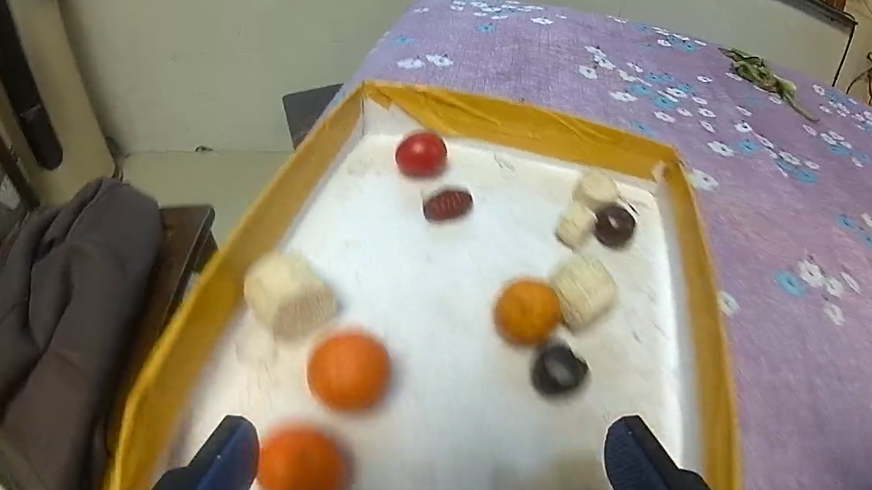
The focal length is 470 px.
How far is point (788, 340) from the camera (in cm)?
22.7
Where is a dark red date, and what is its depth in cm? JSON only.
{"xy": [448, 204], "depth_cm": 26.7}
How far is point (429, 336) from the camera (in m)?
0.22
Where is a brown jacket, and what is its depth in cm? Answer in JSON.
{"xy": [45, 291], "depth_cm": 47.5}
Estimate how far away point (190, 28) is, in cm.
124.1
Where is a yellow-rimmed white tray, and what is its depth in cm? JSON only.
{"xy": [699, 261], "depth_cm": 22.3}
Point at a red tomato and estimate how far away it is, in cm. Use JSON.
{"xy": [421, 154], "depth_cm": 28.4}
